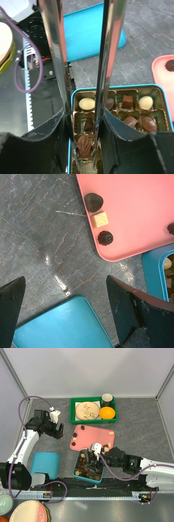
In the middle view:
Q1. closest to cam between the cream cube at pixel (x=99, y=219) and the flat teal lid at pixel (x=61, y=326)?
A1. cream cube

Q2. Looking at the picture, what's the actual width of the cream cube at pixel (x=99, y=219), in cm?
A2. 2.8

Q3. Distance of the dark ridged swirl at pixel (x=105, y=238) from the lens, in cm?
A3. 26.7

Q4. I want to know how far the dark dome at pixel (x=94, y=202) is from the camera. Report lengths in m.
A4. 0.250

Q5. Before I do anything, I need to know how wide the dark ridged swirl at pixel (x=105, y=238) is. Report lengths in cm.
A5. 2.7

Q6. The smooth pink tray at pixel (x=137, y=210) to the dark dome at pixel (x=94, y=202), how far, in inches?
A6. 3.8

